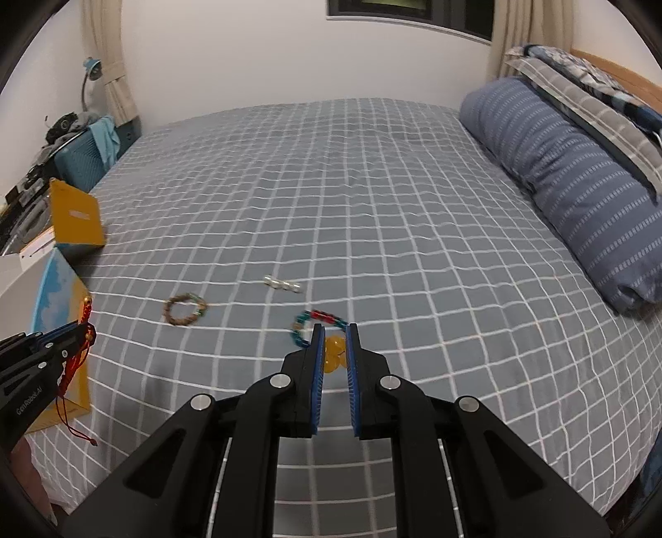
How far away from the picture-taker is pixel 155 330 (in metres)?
0.26

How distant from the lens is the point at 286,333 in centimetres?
27.1

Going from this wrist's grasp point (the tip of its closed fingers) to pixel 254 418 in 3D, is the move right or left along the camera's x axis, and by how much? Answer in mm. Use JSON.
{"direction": "left", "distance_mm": 23}

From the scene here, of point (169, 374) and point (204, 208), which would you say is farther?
point (204, 208)

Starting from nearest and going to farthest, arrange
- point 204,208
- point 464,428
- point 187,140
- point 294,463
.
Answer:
point 464,428
point 294,463
point 204,208
point 187,140

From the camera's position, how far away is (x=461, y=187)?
1.711ft

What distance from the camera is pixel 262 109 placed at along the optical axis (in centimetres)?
84.7

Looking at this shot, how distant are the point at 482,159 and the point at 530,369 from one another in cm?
66.8

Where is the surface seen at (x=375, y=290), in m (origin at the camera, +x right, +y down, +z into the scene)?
(0.047, 0.026, 0.312)

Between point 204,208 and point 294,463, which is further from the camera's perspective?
point 204,208

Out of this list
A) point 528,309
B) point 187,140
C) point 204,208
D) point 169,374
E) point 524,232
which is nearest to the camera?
point 169,374

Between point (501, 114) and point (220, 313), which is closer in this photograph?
point (220, 313)

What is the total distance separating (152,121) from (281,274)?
4.083 ft

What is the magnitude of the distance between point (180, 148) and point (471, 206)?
951mm

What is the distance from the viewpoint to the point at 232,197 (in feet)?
1.61

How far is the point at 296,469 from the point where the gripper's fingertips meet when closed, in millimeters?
150

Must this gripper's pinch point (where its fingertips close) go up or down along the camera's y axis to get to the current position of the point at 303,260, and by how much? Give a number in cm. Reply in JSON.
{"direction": "up", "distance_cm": 5.0}

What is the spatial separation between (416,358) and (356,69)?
1040mm

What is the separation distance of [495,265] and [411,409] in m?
0.36

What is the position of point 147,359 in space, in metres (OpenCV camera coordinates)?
(-0.234, 0.109, 0.234)

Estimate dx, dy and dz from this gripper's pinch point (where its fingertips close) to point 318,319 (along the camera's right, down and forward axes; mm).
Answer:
(-23, 20, 156)

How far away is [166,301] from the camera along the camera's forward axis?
29.5 cm

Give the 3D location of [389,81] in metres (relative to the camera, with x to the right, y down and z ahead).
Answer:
(0.213, -0.765, 0.815)

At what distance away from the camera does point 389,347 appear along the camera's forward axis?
0.841 feet

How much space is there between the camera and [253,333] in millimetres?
269

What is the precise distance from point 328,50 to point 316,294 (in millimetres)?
982

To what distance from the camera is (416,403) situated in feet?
0.20
